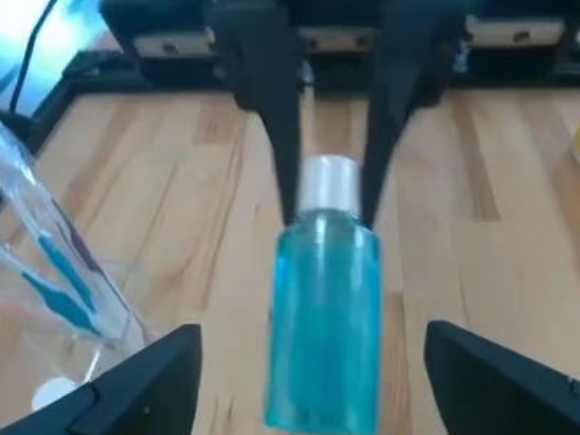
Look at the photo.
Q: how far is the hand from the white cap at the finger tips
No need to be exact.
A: ~0.07 m
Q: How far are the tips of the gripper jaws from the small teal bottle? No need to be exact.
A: ~0.04 m
